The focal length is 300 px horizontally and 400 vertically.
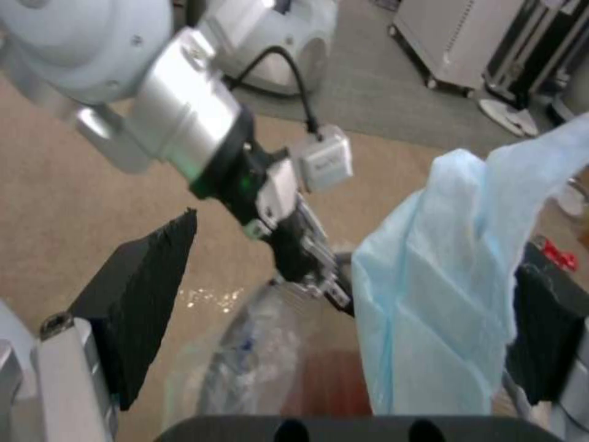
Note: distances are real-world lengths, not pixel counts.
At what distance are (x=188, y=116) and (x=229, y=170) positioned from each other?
0.134 feet

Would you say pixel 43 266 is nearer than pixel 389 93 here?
Yes

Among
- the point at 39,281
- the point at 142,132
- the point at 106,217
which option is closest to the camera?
the point at 142,132

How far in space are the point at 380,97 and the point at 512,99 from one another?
1.077 metres

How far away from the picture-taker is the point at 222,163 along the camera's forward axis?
0.224m

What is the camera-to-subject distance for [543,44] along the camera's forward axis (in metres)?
1.719

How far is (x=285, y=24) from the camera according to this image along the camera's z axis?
987 millimetres

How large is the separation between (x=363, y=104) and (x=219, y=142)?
1.183 m

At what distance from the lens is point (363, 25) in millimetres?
1898

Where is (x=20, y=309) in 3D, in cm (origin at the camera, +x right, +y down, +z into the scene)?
(-47.0, 11.2, 50.9)

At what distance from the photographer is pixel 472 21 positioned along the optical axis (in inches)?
57.25

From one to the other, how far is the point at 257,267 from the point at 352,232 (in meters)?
0.297

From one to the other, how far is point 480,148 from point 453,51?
41.4cm

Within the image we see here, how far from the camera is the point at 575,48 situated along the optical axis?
1.954 m

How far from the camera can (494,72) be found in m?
1.859

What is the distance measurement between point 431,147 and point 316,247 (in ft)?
3.804

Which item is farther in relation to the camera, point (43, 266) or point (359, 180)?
point (359, 180)

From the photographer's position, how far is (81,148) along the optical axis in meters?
0.724

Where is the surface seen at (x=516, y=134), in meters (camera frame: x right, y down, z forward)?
(1.215, -0.357, 1.622)

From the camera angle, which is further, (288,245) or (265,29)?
(265,29)

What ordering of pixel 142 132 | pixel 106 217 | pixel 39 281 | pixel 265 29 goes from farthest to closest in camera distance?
1. pixel 265 29
2. pixel 106 217
3. pixel 39 281
4. pixel 142 132

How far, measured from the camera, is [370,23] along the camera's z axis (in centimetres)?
195.9

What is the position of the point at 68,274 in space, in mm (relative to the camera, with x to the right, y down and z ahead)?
(-425, 75, 557)
